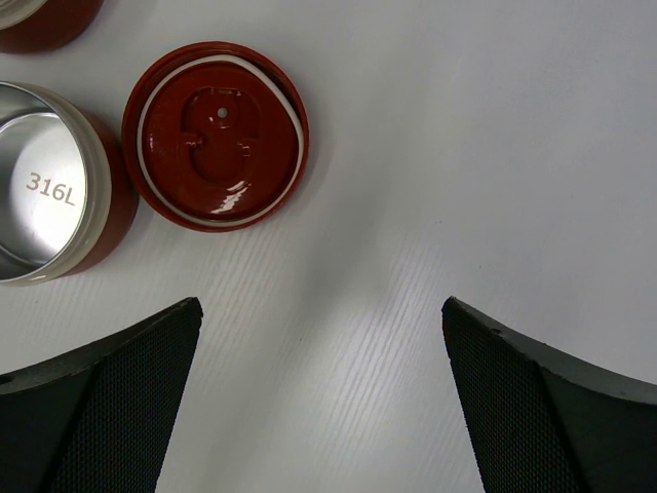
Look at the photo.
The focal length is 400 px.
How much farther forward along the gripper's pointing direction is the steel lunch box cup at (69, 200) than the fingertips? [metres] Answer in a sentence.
Counting only the direction the gripper points, the steel lunch box cup at (69, 200) is ahead of the jaw tips by 0.111 metres.
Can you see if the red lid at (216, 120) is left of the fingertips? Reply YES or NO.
YES.
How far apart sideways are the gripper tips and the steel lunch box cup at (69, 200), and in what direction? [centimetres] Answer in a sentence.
To be in line with the steel lunch box cup at (69, 200), the fingertips should slide 16.5 centimetres to the left.
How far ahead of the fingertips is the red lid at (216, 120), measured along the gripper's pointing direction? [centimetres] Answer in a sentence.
For the fingertips to be even with the red lid at (216, 120), the arm must advance 14.7 centimetres.
